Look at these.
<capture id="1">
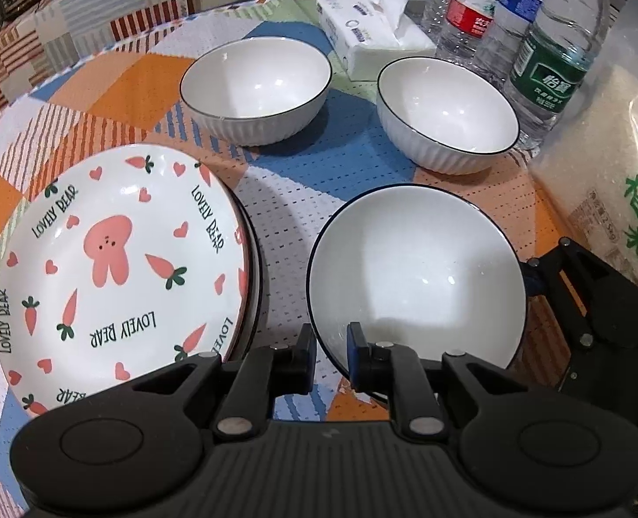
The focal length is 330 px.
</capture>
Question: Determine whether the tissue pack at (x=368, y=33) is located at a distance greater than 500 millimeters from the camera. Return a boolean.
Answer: False

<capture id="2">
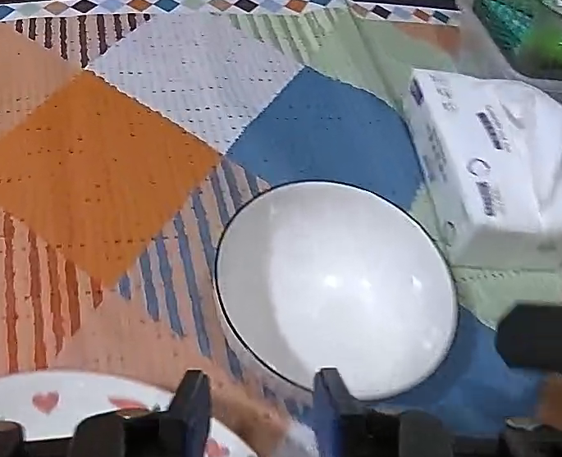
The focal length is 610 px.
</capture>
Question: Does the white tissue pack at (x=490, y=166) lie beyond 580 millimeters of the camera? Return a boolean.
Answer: False

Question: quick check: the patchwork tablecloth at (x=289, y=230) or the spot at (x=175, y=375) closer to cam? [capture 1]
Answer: The spot at (x=175, y=375)

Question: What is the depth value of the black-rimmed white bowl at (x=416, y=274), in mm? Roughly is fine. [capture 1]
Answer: 193 millimeters

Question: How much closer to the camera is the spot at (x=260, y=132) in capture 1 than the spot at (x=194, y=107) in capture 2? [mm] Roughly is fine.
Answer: 202 millimeters

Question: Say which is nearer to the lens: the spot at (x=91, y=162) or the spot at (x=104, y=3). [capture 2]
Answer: The spot at (x=91, y=162)

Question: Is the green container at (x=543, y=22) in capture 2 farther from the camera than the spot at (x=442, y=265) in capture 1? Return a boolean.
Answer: True

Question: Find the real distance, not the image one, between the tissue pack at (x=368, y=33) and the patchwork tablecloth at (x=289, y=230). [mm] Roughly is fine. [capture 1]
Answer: 216 millimeters

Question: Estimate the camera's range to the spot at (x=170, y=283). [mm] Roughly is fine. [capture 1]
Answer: 187 millimeters

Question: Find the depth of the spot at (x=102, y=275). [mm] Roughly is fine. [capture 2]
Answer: 327 millimeters

